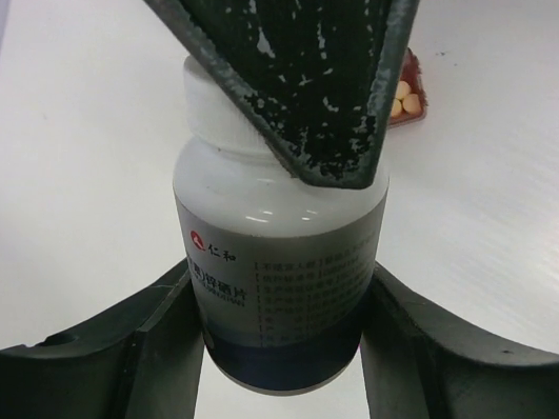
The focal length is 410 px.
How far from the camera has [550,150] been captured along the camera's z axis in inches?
7.95

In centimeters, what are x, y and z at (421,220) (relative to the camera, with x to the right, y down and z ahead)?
(8.1, 0.6, 23.4)

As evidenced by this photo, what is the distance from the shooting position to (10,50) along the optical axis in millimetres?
430

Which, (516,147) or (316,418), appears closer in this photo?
(516,147)

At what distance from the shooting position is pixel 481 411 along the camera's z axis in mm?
54

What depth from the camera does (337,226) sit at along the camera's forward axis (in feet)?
0.27

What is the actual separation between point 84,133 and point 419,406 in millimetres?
380

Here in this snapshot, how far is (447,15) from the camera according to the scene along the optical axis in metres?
0.22

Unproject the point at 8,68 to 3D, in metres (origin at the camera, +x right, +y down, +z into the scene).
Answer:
(-0.288, -0.149, 0.433)

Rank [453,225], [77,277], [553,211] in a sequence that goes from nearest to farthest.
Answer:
[553,211] < [453,225] < [77,277]

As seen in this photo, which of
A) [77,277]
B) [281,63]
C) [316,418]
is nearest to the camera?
[281,63]

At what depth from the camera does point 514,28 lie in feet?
0.68

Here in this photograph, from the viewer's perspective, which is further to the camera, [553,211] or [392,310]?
[553,211]

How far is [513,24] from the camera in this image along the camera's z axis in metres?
0.21

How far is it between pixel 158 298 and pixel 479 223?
0.596 ft

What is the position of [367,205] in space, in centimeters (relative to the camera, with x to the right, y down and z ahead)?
(1.8, -0.1, 8.4)

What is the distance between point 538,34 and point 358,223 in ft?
0.61

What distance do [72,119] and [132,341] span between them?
1.210ft

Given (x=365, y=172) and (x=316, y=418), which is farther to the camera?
(x=316, y=418)

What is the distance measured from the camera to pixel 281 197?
0.08m

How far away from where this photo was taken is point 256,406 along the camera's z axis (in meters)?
0.30

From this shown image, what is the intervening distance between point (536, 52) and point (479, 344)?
0.19 metres

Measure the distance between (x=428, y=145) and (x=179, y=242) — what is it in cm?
19.8
